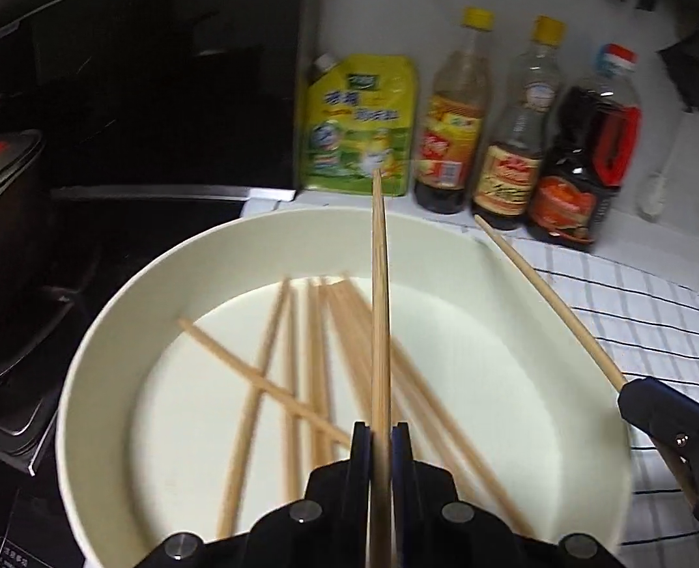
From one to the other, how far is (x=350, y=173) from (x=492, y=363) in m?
0.297

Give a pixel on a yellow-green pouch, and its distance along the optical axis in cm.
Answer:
[361, 124], 44.6 cm

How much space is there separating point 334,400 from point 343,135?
1.094 feet

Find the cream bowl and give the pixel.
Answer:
(108, 312)

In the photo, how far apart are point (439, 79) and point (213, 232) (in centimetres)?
28.5

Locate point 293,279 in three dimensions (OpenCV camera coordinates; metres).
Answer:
(-0.042, -0.004, 0.301)

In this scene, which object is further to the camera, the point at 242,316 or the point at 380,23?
the point at 380,23

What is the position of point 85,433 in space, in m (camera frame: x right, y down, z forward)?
(-0.129, 0.066, 0.151)

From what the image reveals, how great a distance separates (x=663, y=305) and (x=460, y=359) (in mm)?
301

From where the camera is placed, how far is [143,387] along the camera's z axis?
0.218 meters

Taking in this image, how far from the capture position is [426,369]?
0.813ft

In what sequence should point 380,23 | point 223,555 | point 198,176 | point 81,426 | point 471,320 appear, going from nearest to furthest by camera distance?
point 223,555 → point 81,426 → point 471,320 → point 380,23 → point 198,176

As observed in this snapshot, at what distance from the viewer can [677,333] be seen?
32.8cm

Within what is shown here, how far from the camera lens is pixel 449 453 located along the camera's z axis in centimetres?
20.0

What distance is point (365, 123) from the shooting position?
446mm

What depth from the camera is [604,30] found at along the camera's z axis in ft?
1.091

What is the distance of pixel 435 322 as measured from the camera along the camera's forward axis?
0.282 m

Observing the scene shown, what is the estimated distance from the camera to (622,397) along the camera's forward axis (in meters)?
0.130

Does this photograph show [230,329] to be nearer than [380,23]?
Yes
